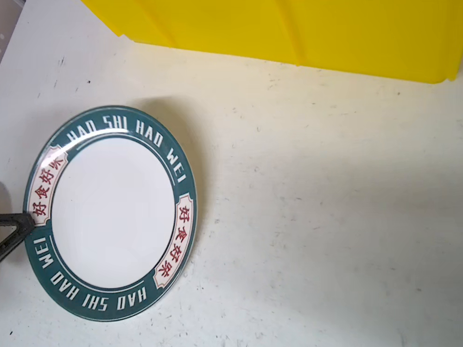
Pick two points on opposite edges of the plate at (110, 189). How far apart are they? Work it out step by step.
Actual size: about 18.5 cm
Opposite edges: (110, 106), (110, 320)
Size in pixels = 320 - 106 = 214 px
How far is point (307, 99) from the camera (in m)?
0.24
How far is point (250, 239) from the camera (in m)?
0.23
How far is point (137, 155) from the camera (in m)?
0.30
